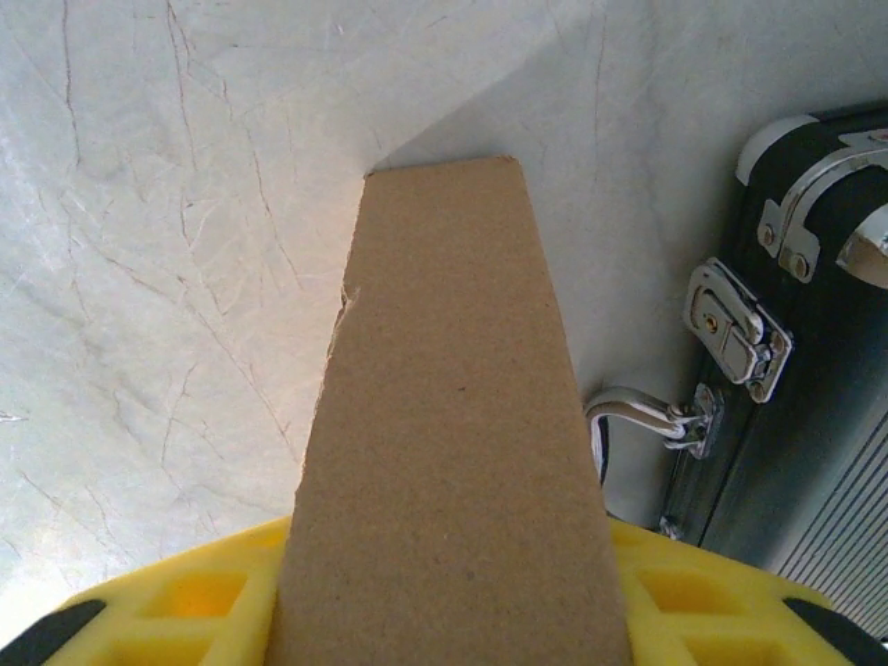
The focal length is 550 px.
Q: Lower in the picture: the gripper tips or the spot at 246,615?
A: The spot at 246,615
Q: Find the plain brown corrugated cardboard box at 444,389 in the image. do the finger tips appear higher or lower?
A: Lower
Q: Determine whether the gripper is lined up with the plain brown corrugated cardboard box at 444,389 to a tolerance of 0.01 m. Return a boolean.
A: False
